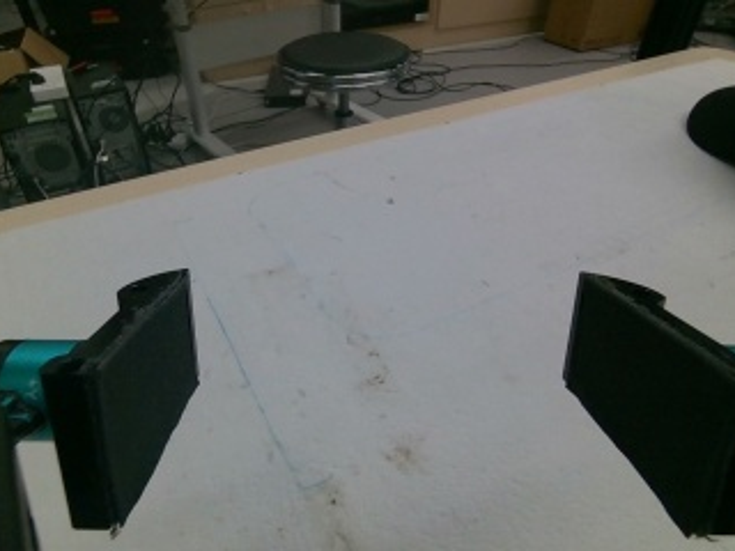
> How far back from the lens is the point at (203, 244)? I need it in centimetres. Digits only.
31.5
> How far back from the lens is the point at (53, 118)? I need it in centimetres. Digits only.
118.7
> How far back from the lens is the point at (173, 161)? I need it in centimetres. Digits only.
174.9
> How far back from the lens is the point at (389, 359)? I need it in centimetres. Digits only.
24.6
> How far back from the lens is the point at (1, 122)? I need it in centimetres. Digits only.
116.8
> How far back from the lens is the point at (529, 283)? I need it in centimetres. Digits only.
29.2
